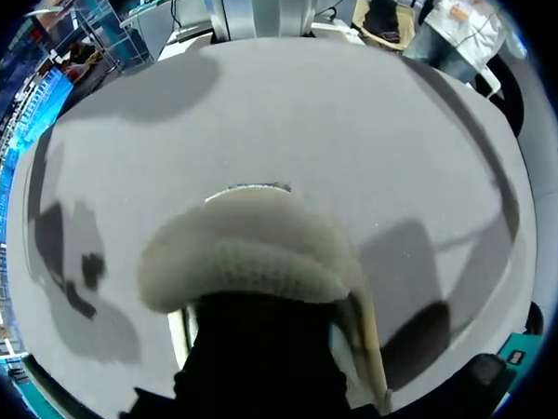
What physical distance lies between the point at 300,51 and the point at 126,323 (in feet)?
1.208

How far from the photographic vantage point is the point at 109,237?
138 mm

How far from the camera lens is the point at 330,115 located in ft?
0.559

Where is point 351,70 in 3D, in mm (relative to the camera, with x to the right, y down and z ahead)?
(93, -174, 190)

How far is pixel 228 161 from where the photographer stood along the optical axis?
6.17 inches

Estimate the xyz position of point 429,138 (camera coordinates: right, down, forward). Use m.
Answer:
(0.180, -0.085, 0.173)

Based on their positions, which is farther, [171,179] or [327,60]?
[327,60]

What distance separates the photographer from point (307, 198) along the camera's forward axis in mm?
151

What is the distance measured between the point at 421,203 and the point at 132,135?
1.015 ft

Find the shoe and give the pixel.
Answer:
(245, 250)

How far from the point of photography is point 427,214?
0.499 feet

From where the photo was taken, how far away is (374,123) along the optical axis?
0.171 meters

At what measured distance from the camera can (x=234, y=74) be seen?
0.595 ft

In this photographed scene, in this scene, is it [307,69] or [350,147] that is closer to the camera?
[350,147]

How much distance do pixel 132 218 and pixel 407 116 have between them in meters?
0.311

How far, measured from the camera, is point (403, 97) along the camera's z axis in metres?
0.185

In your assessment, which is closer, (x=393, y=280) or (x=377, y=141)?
(x=393, y=280)

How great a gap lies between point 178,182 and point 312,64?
0.201 meters
